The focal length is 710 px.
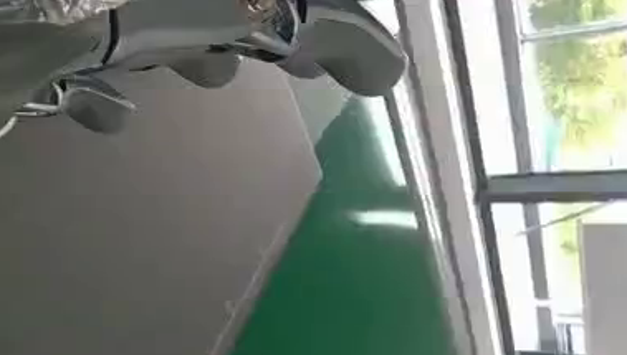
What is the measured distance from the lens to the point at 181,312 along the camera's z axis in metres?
0.35

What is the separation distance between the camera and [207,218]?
15.05 inches

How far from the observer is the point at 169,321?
0.34 meters

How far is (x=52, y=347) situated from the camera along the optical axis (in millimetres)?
270
